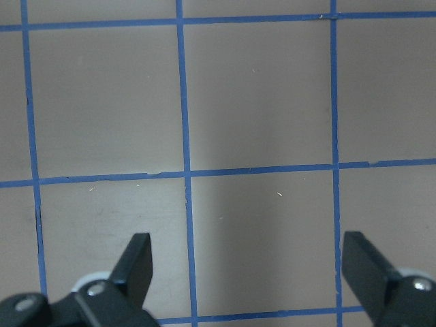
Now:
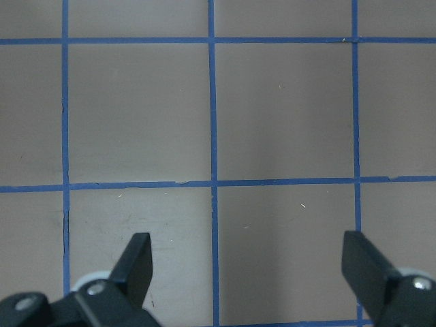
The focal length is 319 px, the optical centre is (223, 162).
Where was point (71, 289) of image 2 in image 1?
[47, 283]
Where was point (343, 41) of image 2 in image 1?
[321, 18]
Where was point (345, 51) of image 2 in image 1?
[323, 29]
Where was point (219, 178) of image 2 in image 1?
[192, 169]
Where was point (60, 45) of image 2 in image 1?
[20, 32]
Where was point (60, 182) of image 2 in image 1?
[30, 177]
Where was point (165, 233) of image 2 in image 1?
[139, 225]
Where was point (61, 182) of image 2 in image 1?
[31, 177]
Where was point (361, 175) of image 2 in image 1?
[340, 161]
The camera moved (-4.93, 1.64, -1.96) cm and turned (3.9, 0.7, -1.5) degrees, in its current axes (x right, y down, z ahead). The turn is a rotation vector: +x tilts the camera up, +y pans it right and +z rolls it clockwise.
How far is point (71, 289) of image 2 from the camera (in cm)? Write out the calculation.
Same point in image 1: (47, 283)
Lens distortion: small
Without the rotation = (47, 283) rotated by (-3.9, -0.7, 1.5) degrees = (33, 305)
Parallax in x = 33 - 71 = -38 px
Pixels from centre = 33 - 223 = -190 px
Depth = (focal length · move right - pixels from centre · move ahead) / parallax = (319 · (-4.93) - (-190) · (-1.96)) / (-38) = (-1572.67 - 372.4) / (-38) = -1945.07 / (-38) = 51.2 cm
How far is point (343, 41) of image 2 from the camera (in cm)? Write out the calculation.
Same point in image 1: (321, 18)
Lens distortion: small
Without the rotation = (321, 18) rotated by (-3.9, -0.7, 1.5) degrees = (317, 46)
Parallax in x = 317 - 343 = -26 px
Pixels from centre = 317 - 223 = 94 px
Depth = (focal length · move right - pixels from centre · move ahead) / parallax = (319 · (-4.93) - 94 · (-1.96)) / (-26) = (-1572.67 - (-184.24)) / (-26) = -1388.43 / (-26) = 53.4 cm
